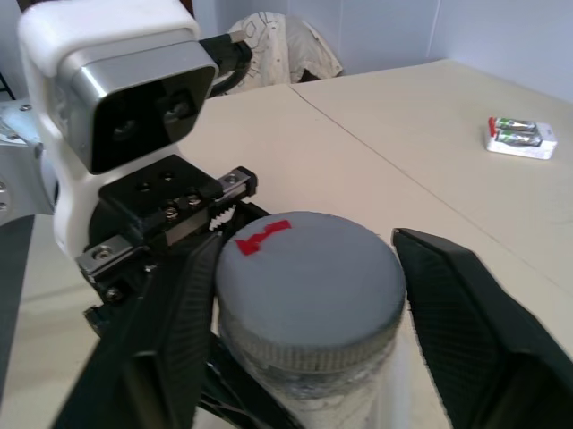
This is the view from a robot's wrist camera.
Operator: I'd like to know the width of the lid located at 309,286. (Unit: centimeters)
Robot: Somewhere near 4.5 centimeters.
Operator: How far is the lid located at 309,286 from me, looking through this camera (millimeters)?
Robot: Estimated at 85 millimeters.
